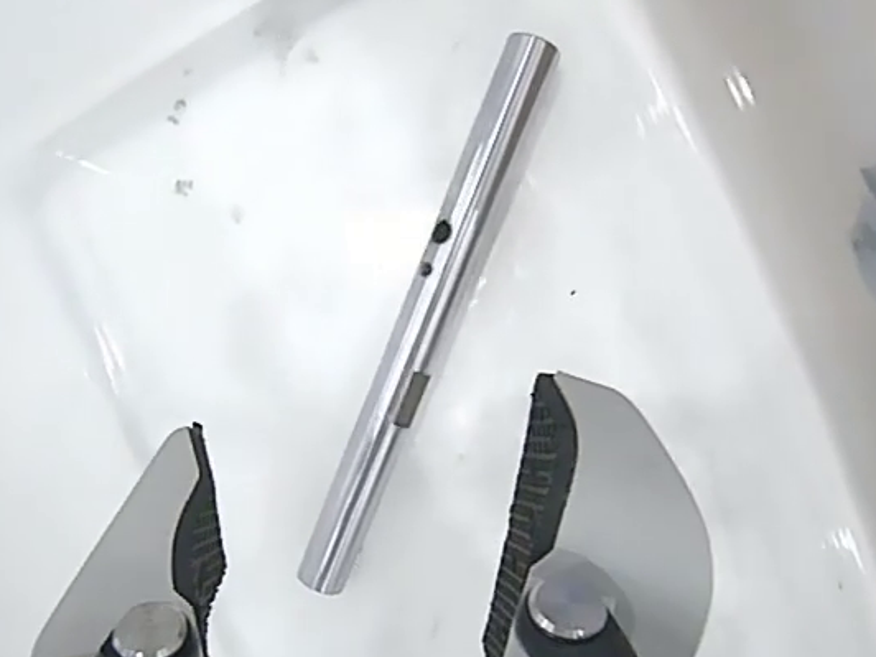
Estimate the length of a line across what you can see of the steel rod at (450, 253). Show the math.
Actual span ≈ 16.1 cm
Opposite edges: (316, 591), (536, 37)
Apparent span = √((536 - 316)² + (591 - 37)²) = 596 px
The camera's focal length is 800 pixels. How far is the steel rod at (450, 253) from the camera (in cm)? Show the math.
Distance = focal length · actual span / apparent span = 800 · 16.1 / 596 = 21.6 cm
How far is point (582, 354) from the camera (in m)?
0.207
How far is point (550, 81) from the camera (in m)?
0.201
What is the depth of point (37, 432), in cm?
25.1
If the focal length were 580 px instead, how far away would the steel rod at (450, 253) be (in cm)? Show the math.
Distance = focal length · actual span / apparent span = 580 · 16.1 / 596 = 15.7 cm
